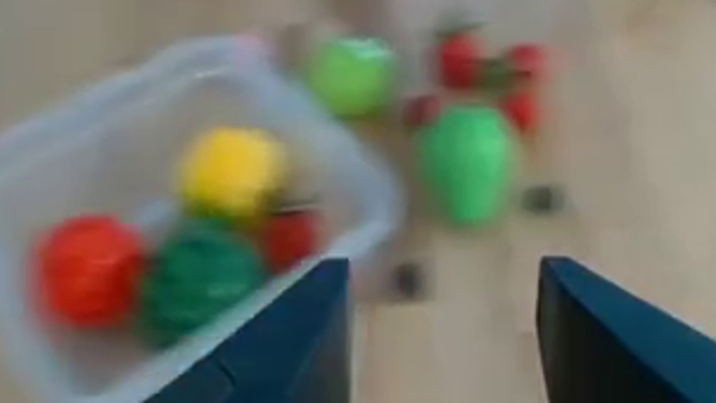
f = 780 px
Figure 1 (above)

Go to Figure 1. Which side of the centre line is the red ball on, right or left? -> left
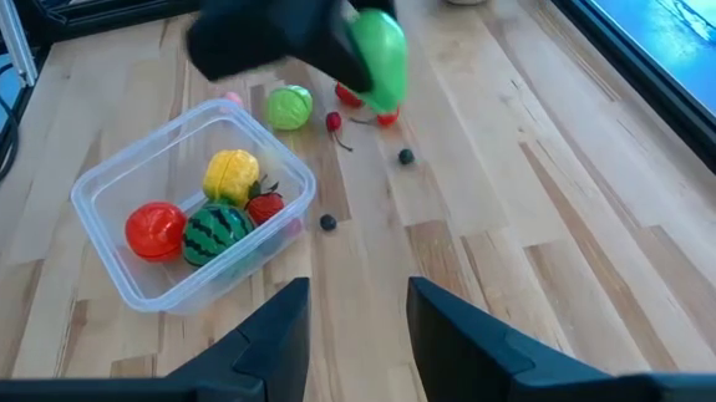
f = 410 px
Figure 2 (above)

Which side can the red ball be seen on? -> left
